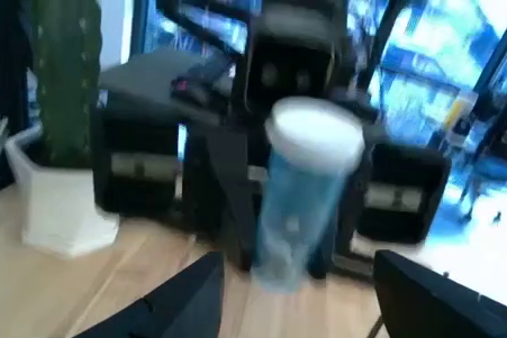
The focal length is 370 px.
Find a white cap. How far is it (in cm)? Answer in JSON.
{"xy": [314, 129], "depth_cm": 10.2}
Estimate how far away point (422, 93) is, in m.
3.272
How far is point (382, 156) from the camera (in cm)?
19.8
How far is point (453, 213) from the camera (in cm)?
305.0
